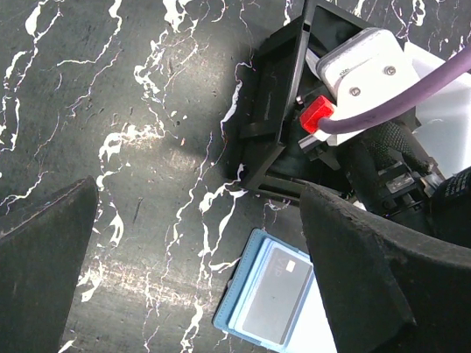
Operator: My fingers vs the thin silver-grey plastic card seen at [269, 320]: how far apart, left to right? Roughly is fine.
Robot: Maybe 0.07 meters to the right.
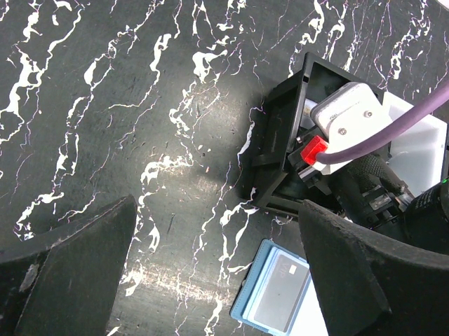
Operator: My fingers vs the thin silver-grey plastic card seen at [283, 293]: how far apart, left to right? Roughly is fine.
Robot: Maybe 0.08 meters to the right.
